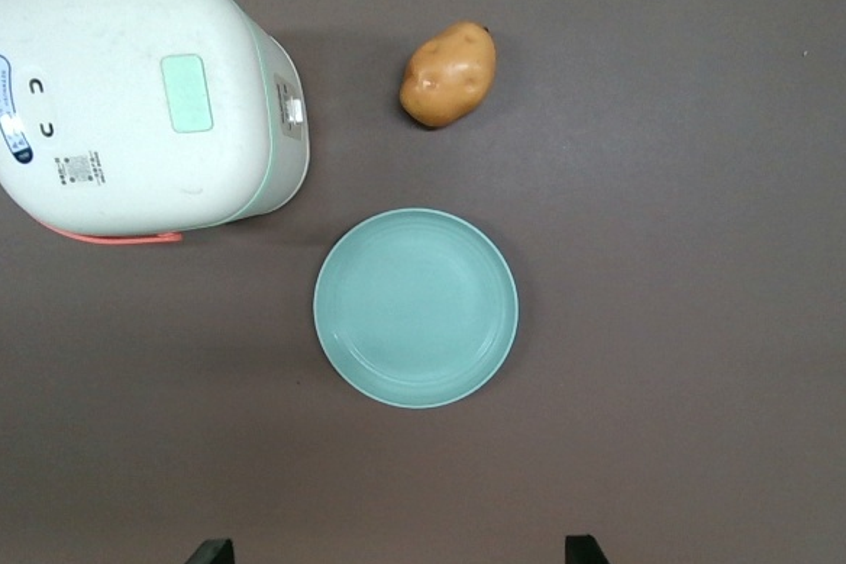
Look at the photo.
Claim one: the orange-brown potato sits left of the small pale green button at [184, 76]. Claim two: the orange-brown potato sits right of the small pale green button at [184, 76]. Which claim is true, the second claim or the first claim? The second claim
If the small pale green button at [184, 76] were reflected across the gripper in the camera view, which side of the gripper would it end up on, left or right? Right
